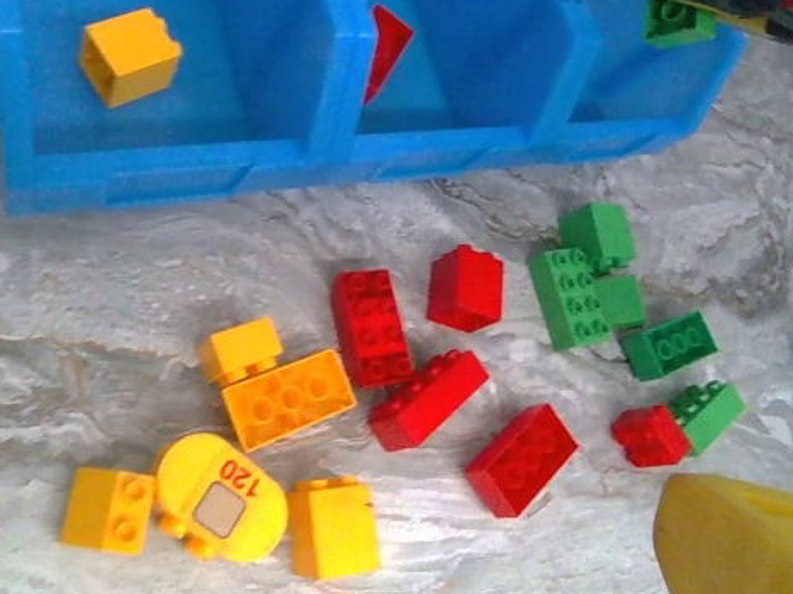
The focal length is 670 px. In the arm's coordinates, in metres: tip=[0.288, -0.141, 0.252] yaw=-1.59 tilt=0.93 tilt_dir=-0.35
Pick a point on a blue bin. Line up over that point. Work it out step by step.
Blue bin: at (165, 175)
Spot straight below the gripper: (115, 538)
Offset right in the picture ≈ 0.002 m
Offset up in the picture ≈ 0.156 m
Picture right, in the arm's axes = (cos(yaw), sin(yaw)) = (cos(-1.59), sin(-1.59)) = (-0.019, -1.000)
Picture up, in the arm's axes = (-sin(yaw), cos(yaw)) = (1.000, -0.019)
Move = offset right * picture right + offset up * picture up = 0.002 * (-0.019, -1.000) + 0.156 * (1.000, -0.019) = (0.156, -0.005) m
New position = tip + move = (0.288, -0.141) + (0.156, -0.005) = (0.444, -0.146) m
Distance to move = sqrt(0.156^2 + (-0.005)^2) = 0.156 m
Lined up before the move (within 0.02 m)? 0.156 >= 0.02, so no
